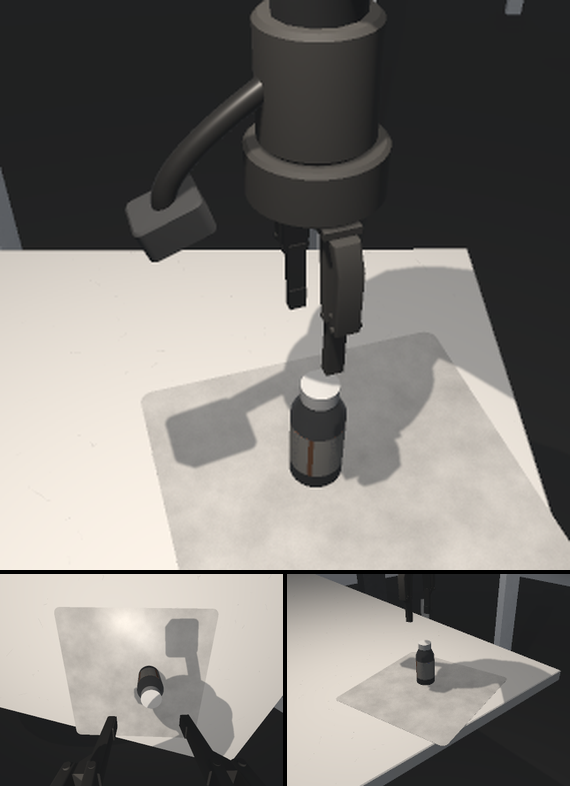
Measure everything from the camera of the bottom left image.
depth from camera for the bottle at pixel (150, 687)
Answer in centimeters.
19.7

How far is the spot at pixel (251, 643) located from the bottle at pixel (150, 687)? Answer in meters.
0.221

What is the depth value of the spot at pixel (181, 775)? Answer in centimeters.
172.9

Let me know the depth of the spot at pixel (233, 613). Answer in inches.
9.5

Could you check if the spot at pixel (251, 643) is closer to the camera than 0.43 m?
Yes.

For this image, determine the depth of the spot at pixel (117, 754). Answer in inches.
63.6

